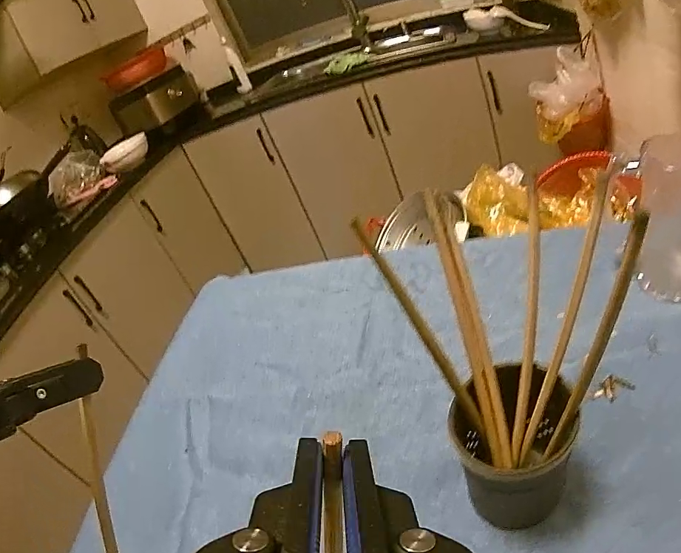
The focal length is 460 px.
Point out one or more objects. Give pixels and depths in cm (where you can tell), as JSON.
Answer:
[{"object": "holder", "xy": [517, 479], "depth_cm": 21.8}, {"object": "clear glass", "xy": [675, 216]}]

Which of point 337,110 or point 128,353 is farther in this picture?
point 337,110

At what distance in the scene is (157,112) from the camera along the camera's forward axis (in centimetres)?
145.0

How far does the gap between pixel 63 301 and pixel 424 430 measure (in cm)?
103.2

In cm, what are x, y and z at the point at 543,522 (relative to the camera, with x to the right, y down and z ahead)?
(14.7, 17.0, 26.5)

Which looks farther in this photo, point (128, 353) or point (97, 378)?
point (128, 353)

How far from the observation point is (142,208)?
4.457ft

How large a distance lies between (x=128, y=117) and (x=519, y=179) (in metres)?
1.359

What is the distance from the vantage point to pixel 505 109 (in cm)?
128.6

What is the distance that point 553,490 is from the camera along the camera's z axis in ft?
0.799

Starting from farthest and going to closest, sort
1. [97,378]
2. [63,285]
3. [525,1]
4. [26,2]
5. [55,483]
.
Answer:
[525,1] → [26,2] → [63,285] → [55,483] → [97,378]

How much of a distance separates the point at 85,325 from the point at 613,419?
3.907ft

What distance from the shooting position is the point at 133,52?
1.863 m

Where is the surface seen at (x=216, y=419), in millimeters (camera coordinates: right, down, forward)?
(-131, 149, 449)

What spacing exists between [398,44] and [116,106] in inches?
41.18

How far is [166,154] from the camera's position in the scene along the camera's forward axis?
1492mm

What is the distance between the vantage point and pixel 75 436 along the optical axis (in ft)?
3.197

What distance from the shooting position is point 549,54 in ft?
3.714
